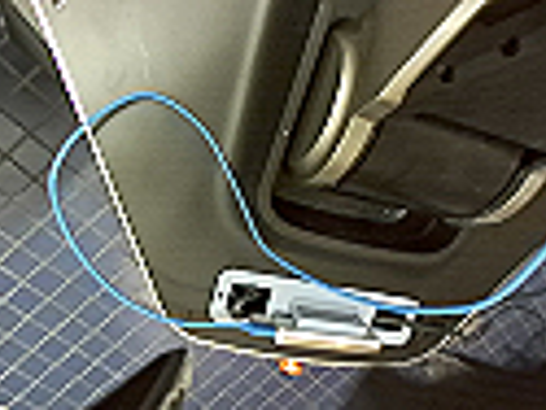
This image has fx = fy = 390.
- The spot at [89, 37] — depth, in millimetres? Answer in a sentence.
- The camera sees the spot at [89, 37] at a depth of 276 millimetres.
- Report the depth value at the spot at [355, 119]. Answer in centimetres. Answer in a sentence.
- The camera is separated from the spot at [355, 119] by 25.4 centimetres.
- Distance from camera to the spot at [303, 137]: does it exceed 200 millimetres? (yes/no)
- yes
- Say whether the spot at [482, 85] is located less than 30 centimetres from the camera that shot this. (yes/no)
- yes
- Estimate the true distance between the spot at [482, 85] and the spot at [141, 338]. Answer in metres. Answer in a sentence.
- Taking depth into account, the spot at [482, 85] and the spot at [141, 338] are 0.699 metres apart.
